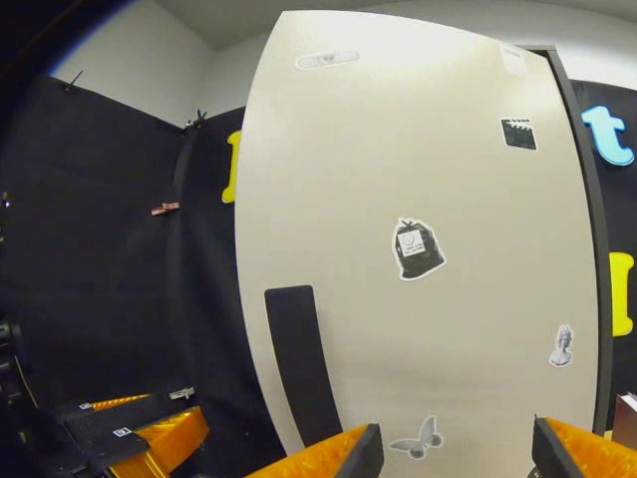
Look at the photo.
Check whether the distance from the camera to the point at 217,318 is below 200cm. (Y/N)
Y

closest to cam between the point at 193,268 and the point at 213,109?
point at 193,268

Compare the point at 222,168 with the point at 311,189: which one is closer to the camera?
point at 311,189

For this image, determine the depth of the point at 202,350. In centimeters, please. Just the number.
87.3

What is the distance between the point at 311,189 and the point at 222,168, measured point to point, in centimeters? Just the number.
86.5

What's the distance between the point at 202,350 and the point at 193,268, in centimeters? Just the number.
26.5

